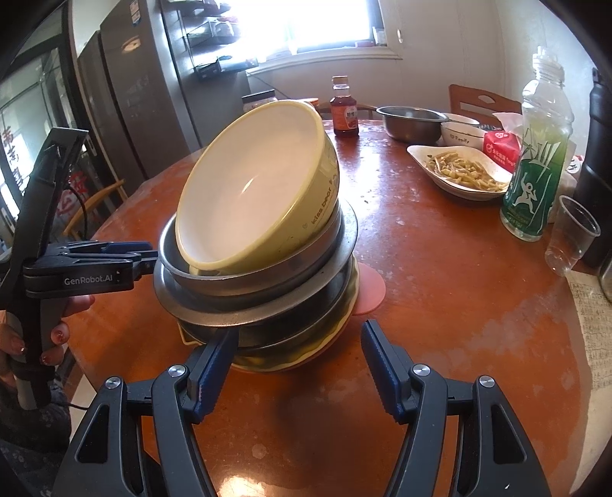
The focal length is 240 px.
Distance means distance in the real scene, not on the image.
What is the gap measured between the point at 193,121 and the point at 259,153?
3.425ft

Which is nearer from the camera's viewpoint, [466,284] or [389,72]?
[466,284]

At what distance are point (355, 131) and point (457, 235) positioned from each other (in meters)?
0.39

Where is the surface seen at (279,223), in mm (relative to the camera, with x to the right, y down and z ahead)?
(-9, -15, 92)

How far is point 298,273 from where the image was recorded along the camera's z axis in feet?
0.36

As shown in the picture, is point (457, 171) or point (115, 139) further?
point (115, 139)

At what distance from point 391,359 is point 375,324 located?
0.03 metres

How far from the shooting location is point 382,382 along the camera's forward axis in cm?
8.3

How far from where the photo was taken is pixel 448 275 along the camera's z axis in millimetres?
185

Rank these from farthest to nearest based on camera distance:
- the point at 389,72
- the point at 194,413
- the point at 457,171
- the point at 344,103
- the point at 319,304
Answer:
the point at 389,72, the point at 344,103, the point at 457,171, the point at 319,304, the point at 194,413

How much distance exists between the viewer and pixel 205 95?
87.7cm

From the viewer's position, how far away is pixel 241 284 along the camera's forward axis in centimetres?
10.2

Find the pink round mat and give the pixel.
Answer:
[369,291]

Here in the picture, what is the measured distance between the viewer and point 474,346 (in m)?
0.14

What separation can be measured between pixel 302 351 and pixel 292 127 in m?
0.13

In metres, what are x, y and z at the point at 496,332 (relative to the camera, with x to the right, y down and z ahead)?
(0.156, 0.057, 0.135)

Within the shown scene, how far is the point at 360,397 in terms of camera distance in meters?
0.13

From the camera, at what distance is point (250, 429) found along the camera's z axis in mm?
126

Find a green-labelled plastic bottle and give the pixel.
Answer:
[536,153]
